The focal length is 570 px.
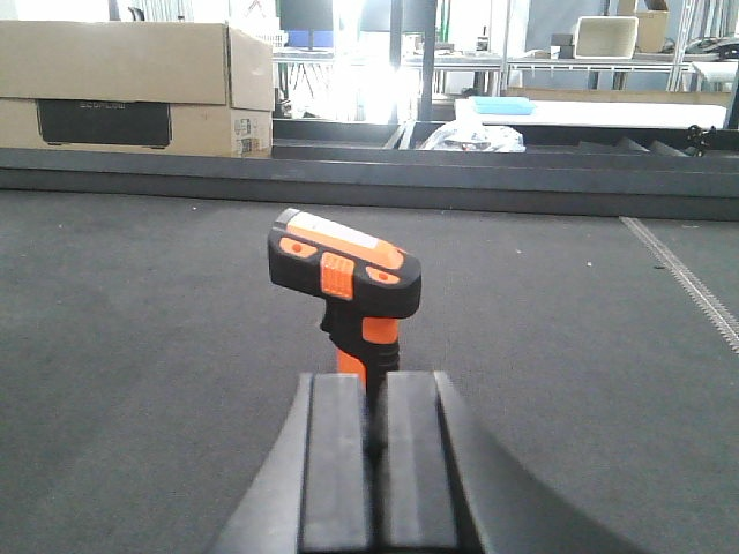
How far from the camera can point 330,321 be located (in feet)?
1.310

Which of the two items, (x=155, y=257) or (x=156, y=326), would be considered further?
(x=155, y=257)

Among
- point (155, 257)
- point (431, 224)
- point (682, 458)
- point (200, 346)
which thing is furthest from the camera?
point (431, 224)

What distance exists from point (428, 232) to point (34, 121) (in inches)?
29.57

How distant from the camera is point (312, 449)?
0.303ft

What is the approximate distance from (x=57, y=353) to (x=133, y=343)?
7.1cm

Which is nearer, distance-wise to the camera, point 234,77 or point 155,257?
point 155,257

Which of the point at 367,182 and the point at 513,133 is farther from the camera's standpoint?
the point at 513,133

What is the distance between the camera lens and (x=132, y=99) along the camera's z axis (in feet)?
3.342

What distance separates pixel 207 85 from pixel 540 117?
4.839 ft

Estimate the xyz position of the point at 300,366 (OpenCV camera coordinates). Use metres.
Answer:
(-0.065, 0.106, 0.552)

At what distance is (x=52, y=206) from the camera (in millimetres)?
1013

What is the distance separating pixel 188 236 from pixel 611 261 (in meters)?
0.615

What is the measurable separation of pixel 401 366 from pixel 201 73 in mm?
687

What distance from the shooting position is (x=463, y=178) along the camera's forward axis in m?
0.969

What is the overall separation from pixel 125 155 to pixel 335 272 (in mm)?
814

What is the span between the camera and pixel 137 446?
452mm

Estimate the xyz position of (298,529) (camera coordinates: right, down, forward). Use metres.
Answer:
(-0.009, 0.036, 0.076)

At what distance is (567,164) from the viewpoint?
1190 millimetres

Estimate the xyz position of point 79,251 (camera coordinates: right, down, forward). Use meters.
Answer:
(-0.412, -0.009, 0.823)

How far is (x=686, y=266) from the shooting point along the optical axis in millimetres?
769

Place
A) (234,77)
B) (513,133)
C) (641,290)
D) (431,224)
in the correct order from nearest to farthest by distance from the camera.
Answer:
(641,290) → (431,224) → (234,77) → (513,133)

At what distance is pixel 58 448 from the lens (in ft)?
1.479
